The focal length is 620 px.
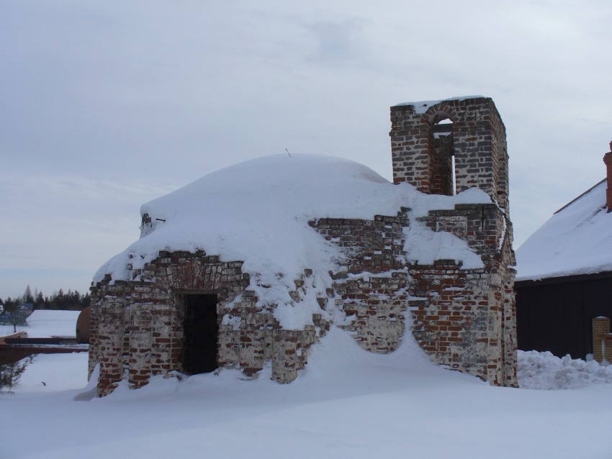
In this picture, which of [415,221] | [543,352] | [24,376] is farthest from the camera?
[24,376]

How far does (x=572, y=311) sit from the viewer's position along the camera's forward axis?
14.9 m

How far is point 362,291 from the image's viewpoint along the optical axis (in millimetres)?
8516

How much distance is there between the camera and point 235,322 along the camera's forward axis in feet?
25.1

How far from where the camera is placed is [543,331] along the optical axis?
15.4m

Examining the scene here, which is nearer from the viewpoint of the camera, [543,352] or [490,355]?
[490,355]

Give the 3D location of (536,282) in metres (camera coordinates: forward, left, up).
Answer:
(15.45, -5.77, -1.33)

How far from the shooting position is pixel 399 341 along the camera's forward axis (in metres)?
8.55

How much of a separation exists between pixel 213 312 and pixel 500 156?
5.57m

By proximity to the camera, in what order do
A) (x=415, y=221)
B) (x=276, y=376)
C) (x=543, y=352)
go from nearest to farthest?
(x=276, y=376) < (x=415, y=221) < (x=543, y=352)

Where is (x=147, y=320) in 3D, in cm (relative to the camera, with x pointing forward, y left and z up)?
(804, 207, -119)

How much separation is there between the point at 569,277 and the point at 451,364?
7836 mm

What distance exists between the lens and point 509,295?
33.3 ft

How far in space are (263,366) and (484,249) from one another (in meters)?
3.57

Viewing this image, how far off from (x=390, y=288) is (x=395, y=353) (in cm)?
90

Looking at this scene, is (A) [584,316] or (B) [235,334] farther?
(A) [584,316]

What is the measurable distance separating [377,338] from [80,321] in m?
17.2

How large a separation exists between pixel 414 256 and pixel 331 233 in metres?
1.25

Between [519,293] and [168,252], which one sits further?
[519,293]

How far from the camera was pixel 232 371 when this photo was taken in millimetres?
7539

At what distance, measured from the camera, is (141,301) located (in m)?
8.09

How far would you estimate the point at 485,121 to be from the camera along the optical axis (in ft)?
30.8

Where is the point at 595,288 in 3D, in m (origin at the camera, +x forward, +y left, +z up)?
(14.60, -6.87, -1.39)
